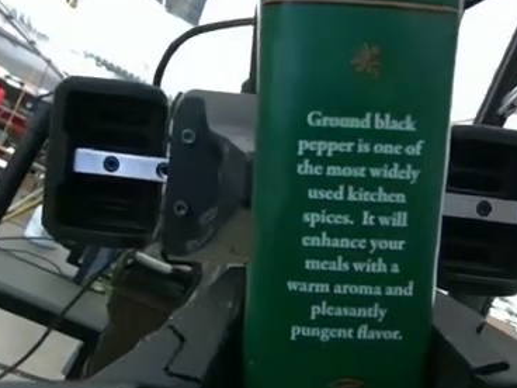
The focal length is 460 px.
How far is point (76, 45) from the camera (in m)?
4.35
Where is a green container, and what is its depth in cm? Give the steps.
Pixel: (357, 31)
Endpoints: (255, 197), (442, 205)
Span in pixels = sqrt((442 - 255)^2 + (205 - 197)^2) = 187 px
True span: about 3.0 cm
Depth = focal length * true span / span in pixels = 460 * 3.0 / 187 = 7.4 cm
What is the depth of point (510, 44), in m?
0.69
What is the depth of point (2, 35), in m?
4.33
